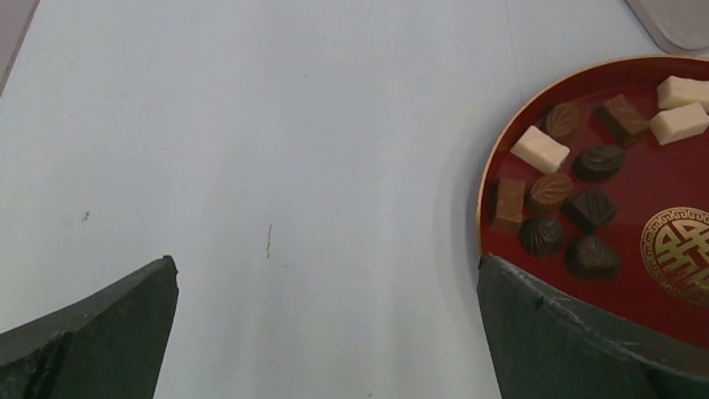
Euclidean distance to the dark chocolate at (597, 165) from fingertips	28.9 cm.
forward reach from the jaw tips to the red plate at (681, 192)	15.9 cm.
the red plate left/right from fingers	Right 25.1 cm.
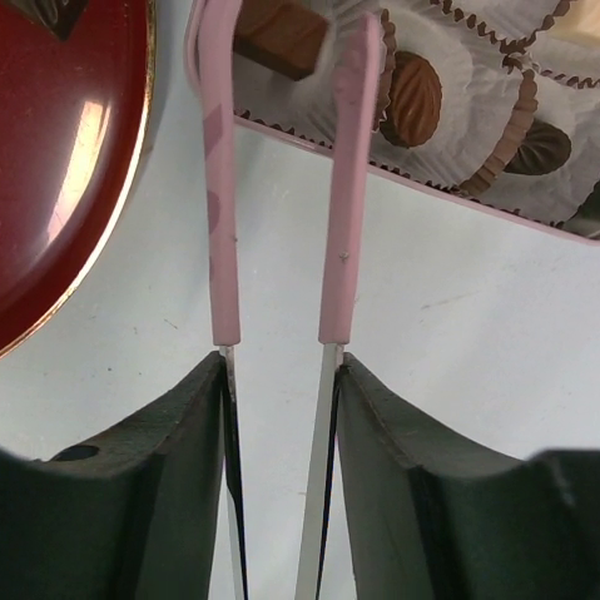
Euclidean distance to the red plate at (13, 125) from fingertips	13.5 cm.
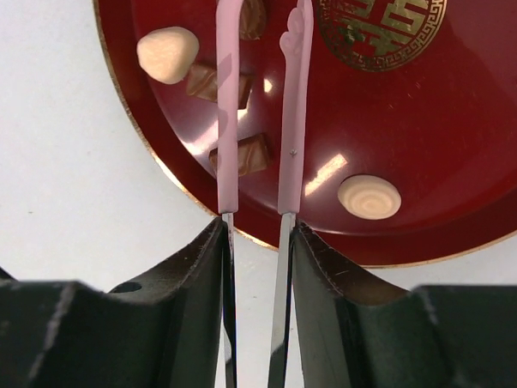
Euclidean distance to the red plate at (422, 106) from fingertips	12.6 cm.
